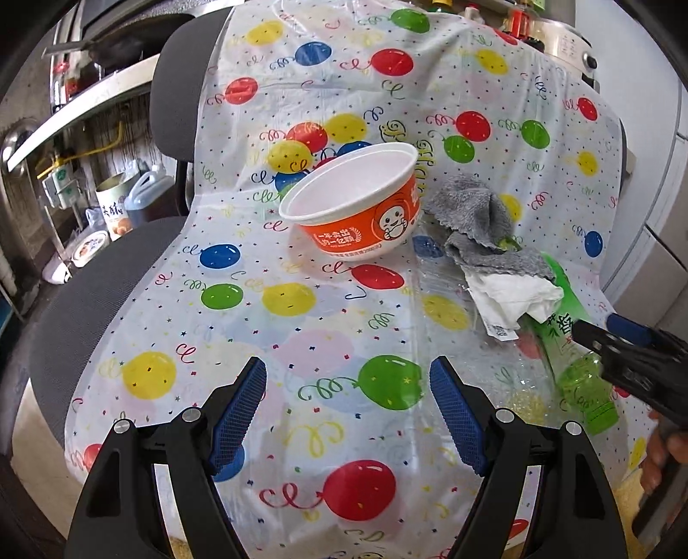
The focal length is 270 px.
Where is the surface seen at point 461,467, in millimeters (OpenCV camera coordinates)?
(76, 116, 136)

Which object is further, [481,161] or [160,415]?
[481,161]

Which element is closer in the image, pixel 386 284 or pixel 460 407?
pixel 460 407

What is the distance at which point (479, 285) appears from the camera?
8.93 inches

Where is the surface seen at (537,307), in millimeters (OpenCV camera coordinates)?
(170, 13, 192)

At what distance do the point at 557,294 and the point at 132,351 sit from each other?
0.379 metres

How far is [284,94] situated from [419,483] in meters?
0.401

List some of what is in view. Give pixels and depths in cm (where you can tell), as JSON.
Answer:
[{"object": "blue jug", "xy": [146, 198], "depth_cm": 61.7}, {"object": "black mesh chair", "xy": [108, 275]}, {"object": "bottle", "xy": [576, 370]}, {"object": "tissue", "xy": [512, 297], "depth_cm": 19.8}, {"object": "tin can", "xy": [112, 207]}]

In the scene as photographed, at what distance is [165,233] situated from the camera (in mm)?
297

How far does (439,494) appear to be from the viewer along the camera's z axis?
4.95 inches

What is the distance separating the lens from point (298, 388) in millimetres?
170

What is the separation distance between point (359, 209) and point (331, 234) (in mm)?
36

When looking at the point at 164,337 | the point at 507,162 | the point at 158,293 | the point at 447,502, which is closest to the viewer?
the point at 447,502

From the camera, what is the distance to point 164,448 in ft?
0.182

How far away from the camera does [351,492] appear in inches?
4.79

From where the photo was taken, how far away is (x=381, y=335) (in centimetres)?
20.7

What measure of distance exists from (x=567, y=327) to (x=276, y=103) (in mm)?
399

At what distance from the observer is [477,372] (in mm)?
187
